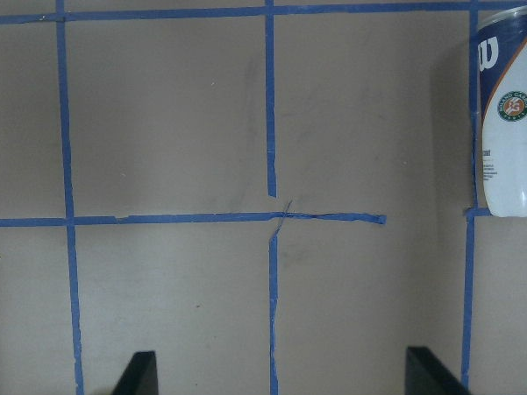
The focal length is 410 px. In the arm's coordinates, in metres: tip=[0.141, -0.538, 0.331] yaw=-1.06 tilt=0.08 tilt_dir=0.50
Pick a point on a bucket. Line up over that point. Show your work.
Bucket: pixel (502, 115)
Spot straight below the gripper: (260, 252)
Offset right in the picture ≈ 0.255 m
Offset up in the picture ≈ 0.146 m
Picture right, in the arm's axes = (cos(yaw), sin(yaw)) = (cos(-1.06), sin(-1.06)) = (0.489, -0.872)
Picture up, in the arm's axes = (-sin(yaw), cos(yaw)) = (0.872, 0.489)
Move = offset right · picture right + offset up · picture up = 0.255 · (0.489, -0.872) + 0.146 · (0.872, 0.489) = (0.252, -0.151) m
New position = tip + move = (0.141, -0.538) + (0.252, -0.151) = (0.393, -0.689) m
Length of the move = √(0.252² + (-0.151)²) = 0.294 m
Already lined up (within 0.02 m)? 0.294 ≥ 0.02, so no
